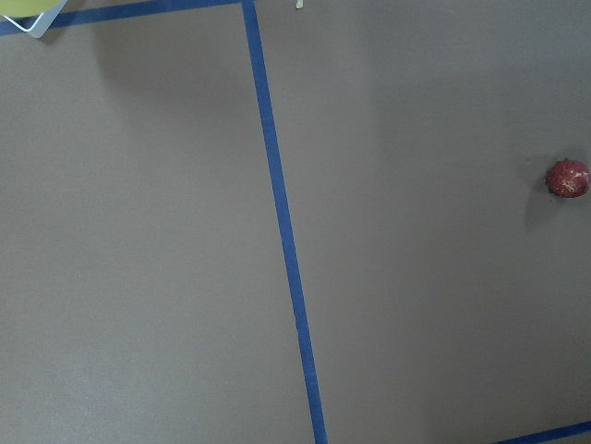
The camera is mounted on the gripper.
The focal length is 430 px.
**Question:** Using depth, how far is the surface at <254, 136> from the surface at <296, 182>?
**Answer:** About 4.8 centimeters.

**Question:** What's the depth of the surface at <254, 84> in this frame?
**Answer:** Estimated at 32.7 centimeters.

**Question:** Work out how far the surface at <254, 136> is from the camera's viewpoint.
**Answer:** It's roughly 33.0 centimeters from the lens.

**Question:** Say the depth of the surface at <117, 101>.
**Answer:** The depth is 32.0 centimeters.

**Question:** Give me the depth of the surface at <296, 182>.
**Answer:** The camera is 33.6 centimeters from the surface at <296, 182>.

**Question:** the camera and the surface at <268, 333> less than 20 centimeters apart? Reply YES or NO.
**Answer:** NO.

